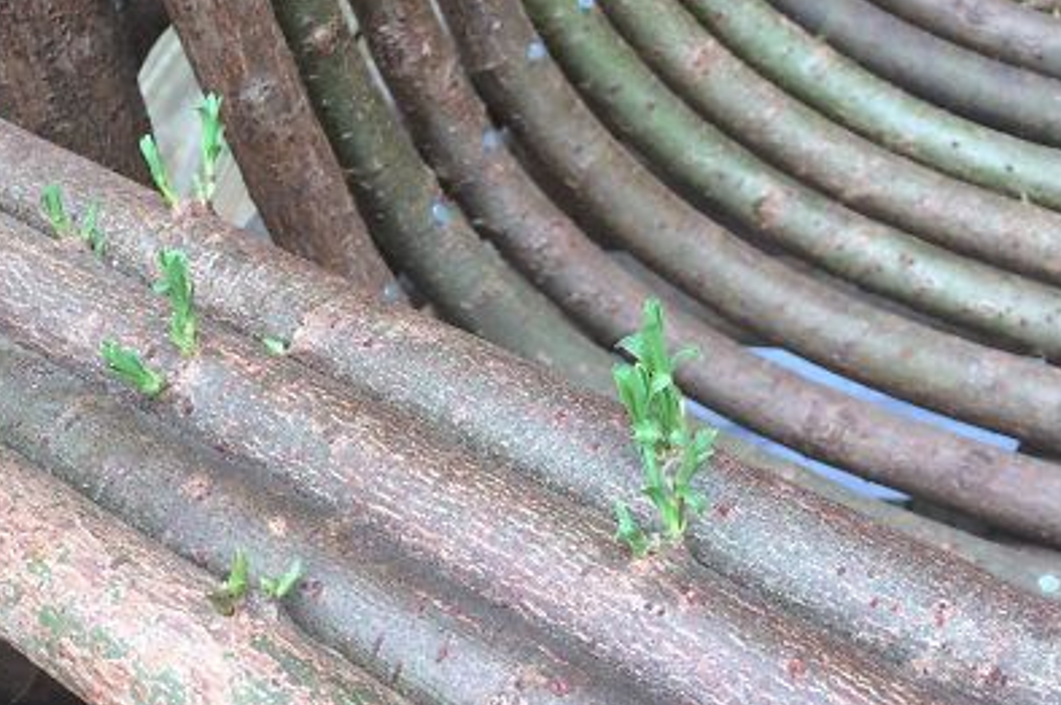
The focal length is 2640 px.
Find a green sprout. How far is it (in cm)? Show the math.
Location: (661, 437)
Edge pixels: (653, 300), (666, 542)
Size in pixels = √((666 − 653)² + (542 − 300)²) = 242 px
True size ≈ 6.3 cm
Depth = focal length × true size ÷ size in pixels = 2640 × 6.3 ÷ 242 = 68.7 cm
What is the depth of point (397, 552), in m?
0.705
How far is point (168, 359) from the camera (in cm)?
75.7
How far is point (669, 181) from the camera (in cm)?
107.1
